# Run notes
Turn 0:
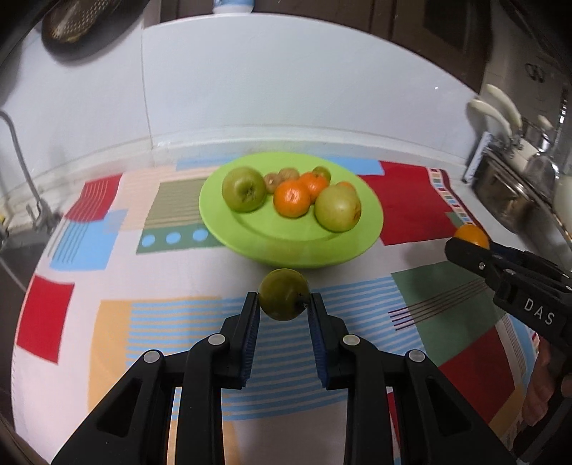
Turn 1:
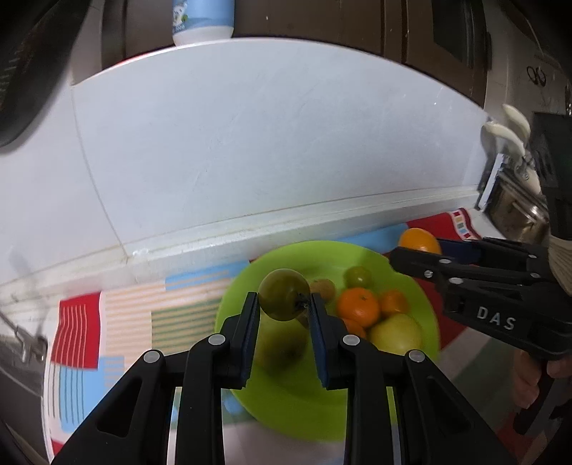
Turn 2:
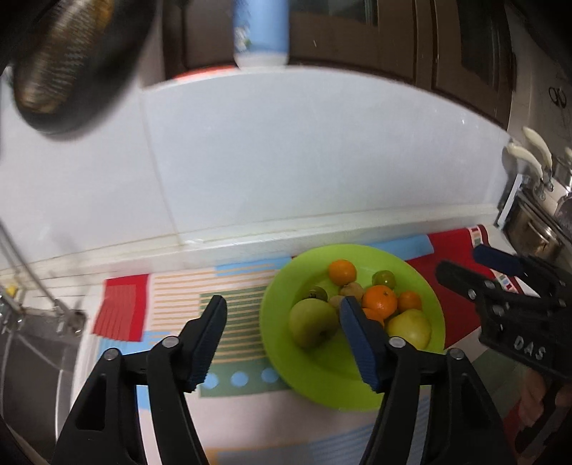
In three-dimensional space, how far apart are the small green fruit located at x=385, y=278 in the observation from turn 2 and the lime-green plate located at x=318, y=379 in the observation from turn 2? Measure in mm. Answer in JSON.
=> {"value_mm": 143}
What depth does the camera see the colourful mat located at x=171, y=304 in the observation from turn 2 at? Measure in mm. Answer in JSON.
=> {"value_mm": 249}
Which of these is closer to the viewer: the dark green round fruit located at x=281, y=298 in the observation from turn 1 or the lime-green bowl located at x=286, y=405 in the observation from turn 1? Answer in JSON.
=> {"value": "dark green round fruit"}
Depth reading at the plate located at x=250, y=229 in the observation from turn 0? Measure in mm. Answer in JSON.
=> {"value_mm": 223}
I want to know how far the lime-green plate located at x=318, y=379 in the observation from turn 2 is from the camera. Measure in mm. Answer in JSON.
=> {"value_mm": 174}
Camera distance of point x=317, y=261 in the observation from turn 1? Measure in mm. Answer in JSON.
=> {"value_mm": 251}
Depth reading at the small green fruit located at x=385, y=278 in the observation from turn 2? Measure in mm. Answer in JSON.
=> {"value_mm": 245}
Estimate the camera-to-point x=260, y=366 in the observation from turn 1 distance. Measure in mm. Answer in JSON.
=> {"value_mm": 148}
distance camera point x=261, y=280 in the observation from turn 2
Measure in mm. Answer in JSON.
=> {"value_mm": 276}
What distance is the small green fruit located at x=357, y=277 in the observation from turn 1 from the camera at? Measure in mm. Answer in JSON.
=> {"value_mm": 219}
